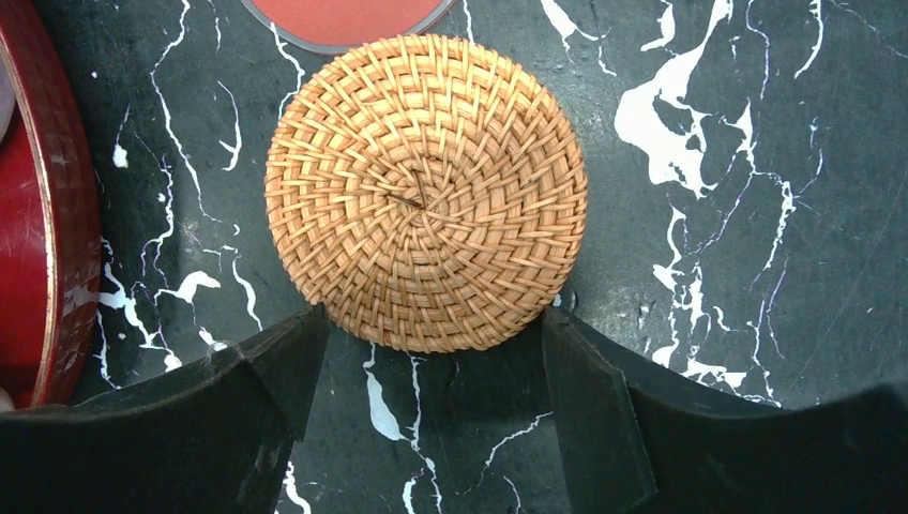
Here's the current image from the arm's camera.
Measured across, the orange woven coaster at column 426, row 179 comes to 0.096 m.
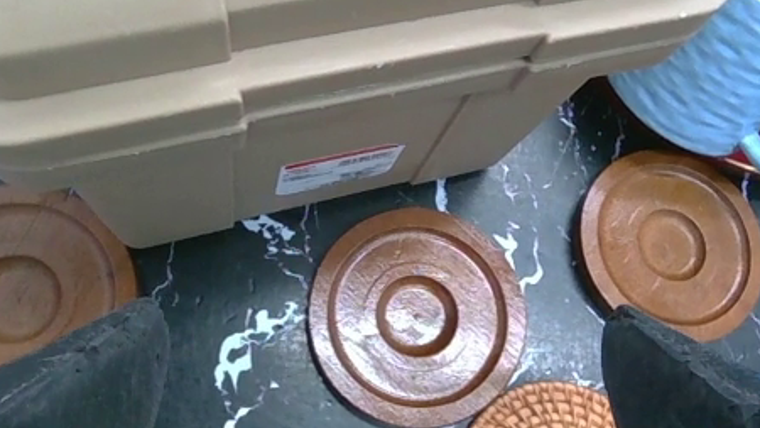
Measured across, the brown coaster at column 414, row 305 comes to 0.109 m.
